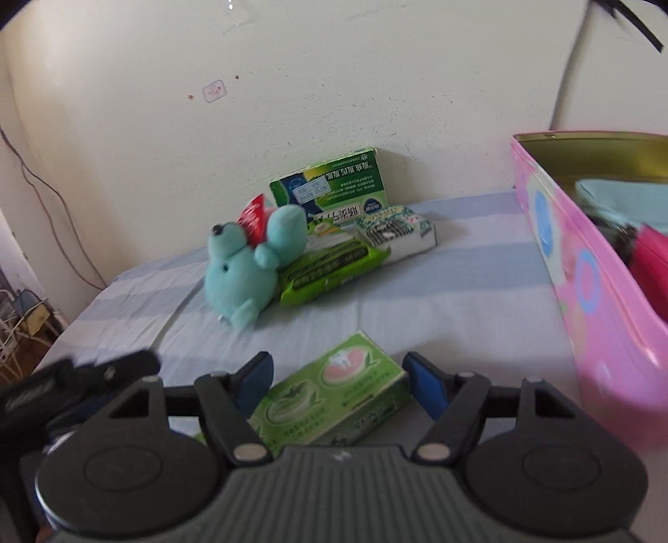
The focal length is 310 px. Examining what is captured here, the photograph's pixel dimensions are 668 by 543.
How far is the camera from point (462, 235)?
25.1 centimetres

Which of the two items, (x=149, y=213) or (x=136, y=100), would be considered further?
(x=149, y=213)

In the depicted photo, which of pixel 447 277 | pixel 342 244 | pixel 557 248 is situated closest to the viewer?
pixel 557 248

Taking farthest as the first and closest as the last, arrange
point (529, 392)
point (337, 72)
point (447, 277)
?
point (337, 72) > point (447, 277) > point (529, 392)

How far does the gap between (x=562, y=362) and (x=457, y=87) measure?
27.9cm

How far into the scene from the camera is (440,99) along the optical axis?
0.270 metres

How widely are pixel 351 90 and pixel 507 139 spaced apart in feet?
0.584

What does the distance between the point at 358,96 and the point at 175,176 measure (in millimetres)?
284

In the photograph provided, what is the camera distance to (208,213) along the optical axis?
42.1cm

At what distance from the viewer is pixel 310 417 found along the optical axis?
0.114 m

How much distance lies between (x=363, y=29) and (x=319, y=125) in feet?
0.403

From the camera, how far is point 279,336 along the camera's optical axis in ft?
0.702

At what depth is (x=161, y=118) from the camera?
0.335 metres

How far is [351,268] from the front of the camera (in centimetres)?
22.8

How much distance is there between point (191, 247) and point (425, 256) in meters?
0.389

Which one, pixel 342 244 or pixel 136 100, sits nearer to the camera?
pixel 342 244

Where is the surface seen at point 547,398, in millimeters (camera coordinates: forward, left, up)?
(71, -59, -32)

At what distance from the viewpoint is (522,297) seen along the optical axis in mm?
168

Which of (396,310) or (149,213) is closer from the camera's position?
(396,310)

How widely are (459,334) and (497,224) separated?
138 millimetres

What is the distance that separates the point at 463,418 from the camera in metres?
0.068

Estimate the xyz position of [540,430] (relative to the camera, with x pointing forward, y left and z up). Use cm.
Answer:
(5.6, -4.6, -3.3)

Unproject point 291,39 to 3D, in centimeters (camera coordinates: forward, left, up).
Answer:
(25.5, 5.4, 26.9)
